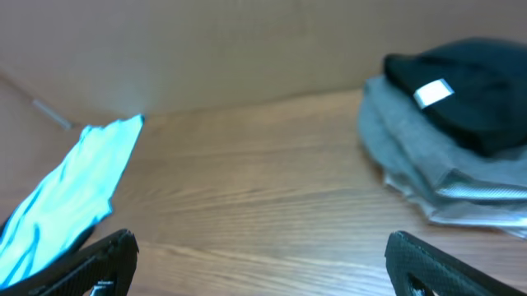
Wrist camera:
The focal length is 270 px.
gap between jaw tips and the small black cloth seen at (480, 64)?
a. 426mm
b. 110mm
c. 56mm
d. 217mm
a
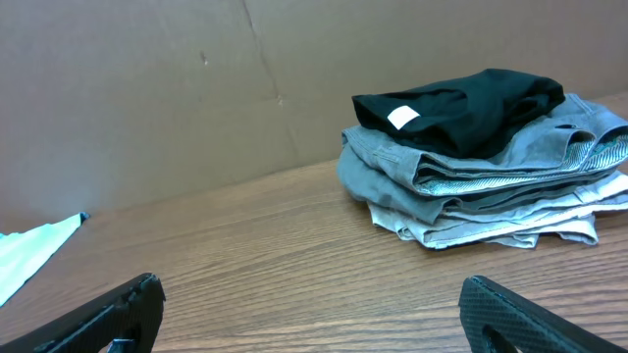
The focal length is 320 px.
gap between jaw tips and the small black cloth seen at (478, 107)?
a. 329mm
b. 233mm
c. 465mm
a
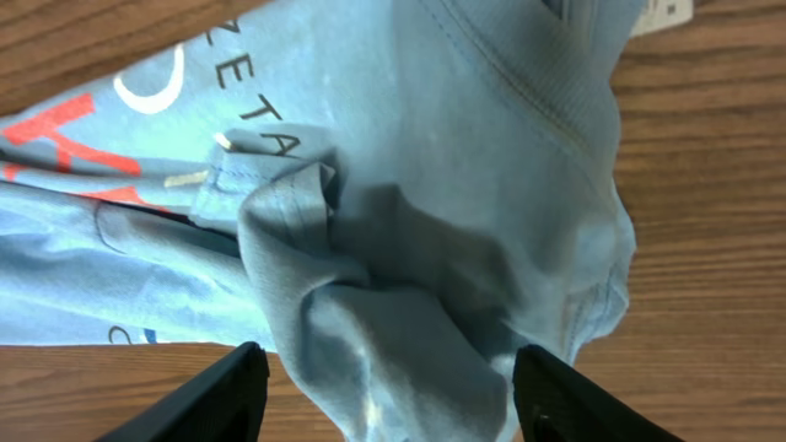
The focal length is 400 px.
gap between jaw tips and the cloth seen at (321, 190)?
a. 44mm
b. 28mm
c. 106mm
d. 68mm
d
